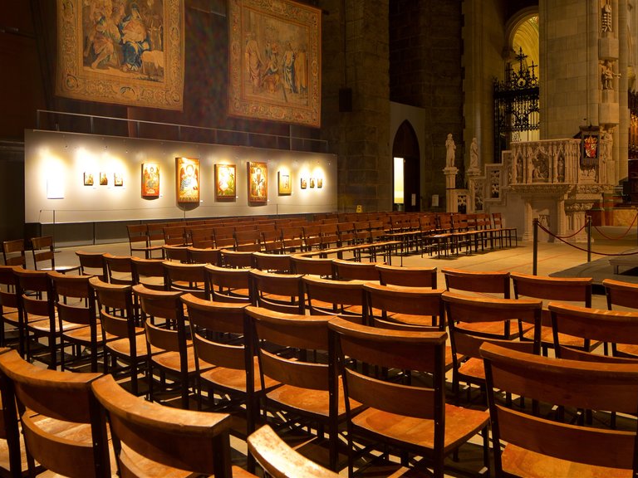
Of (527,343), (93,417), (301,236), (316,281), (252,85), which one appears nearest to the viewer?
(93,417)

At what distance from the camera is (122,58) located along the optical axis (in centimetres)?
1365

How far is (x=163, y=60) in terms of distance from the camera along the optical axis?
14.6 meters

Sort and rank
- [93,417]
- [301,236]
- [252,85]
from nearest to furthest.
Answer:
1. [93,417]
2. [301,236]
3. [252,85]

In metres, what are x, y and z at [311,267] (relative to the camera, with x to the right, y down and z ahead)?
(-0.07, 0.26, 4.97)

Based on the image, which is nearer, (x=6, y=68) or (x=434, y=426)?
(x=434, y=426)

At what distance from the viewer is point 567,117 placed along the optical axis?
19836mm

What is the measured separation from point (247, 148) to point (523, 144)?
27.0ft

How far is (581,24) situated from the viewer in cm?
1938

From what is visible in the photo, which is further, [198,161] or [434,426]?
[198,161]

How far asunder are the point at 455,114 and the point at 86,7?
17781 millimetres

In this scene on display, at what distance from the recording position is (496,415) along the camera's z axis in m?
1.93

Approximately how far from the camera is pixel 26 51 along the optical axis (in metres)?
14.3

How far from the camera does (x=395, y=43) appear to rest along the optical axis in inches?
1029

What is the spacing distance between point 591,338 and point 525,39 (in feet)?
103

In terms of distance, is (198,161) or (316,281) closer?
(316,281)

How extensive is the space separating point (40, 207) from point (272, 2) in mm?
9953

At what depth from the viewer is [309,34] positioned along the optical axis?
1901 cm

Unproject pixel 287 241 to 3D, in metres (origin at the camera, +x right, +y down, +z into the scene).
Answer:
(-0.58, 0.05, 10.08)

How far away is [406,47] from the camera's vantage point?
25780mm

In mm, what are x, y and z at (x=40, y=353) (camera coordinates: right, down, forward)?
(-2249, 922, 4296)

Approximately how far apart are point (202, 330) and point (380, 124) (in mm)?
17764

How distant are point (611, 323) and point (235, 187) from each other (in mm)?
15518
